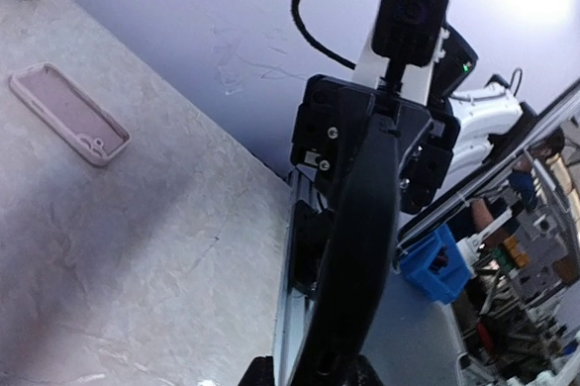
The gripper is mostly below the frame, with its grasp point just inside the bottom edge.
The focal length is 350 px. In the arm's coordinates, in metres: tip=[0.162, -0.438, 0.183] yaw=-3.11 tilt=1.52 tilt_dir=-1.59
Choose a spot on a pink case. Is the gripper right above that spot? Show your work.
Pink case: at (87, 127)
Where the gripper would land: below the picture
Error right in the picture ≈ -0.166 m
Error up in the picture ≈ 0.262 m
Picture right, in the arm's axes = (cos(yaw), sin(yaw)) = (cos(-3.11), sin(-3.11)) = (-1.000, -0.032)
Picture up, in the arm's axes = (-sin(yaw), cos(yaw)) = (0.032, -1.000)
Move = error right * picture right + error up * picture up = -0.166 * (-1.000, -0.032) + 0.262 * (0.032, -1.000) = (0.174, -0.257) m
Target = tip + move = (0.162, -0.438) + (0.174, -0.257) = (0.336, -0.695) m
Distance to move = sqrt(0.174^2 + (-0.257)^2) = 0.310 m
Lined up (within 0.02 m)? 0.310 >= 0.02, so no
